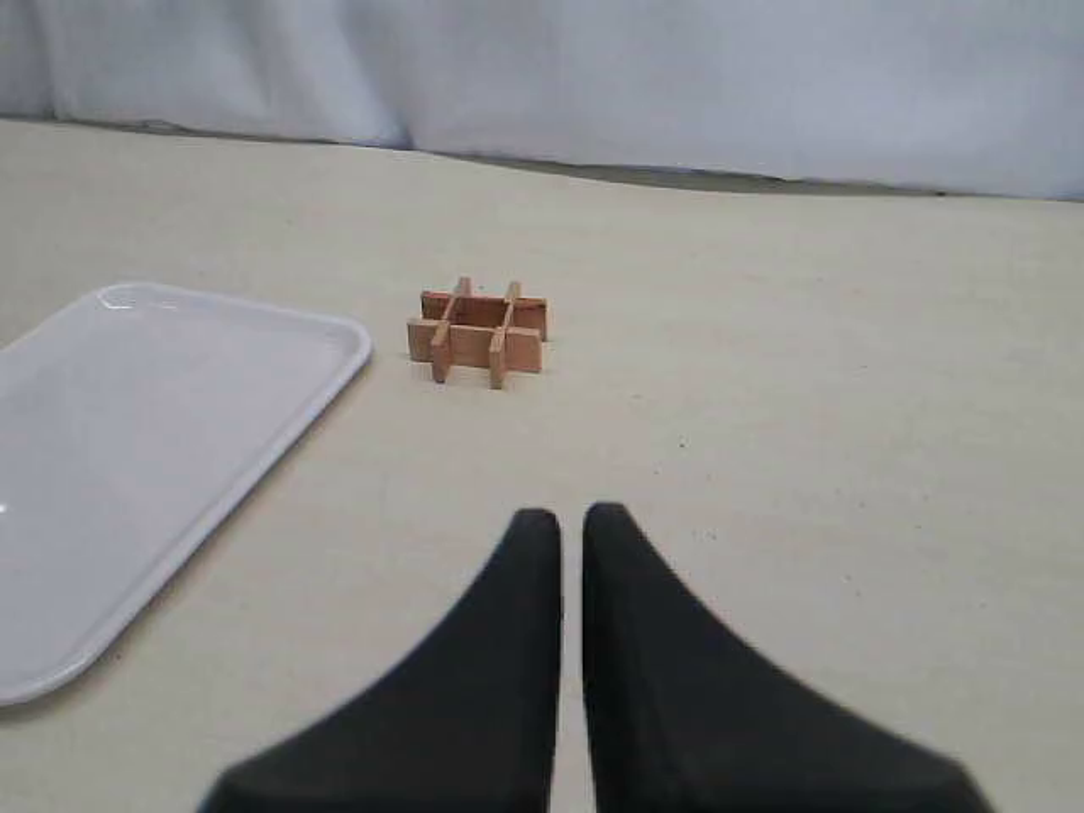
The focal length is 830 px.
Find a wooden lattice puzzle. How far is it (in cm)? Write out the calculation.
Location: (464, 329)
Opposite edges: (408, 327), (545, 337)
Size in the image = sqrt((545 - 408)^2 + (337 - 327)^2) = 137 px
Real size ≈ 7.7 cm
Depth = focal length * real size / size in the image = 830 * 7.7 / 137 = 46.6 cm
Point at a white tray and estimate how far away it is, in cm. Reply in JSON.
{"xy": [153, 398], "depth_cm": 44.3}
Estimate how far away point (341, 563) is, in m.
0.352
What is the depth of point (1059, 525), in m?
0.368
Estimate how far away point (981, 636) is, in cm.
32.2
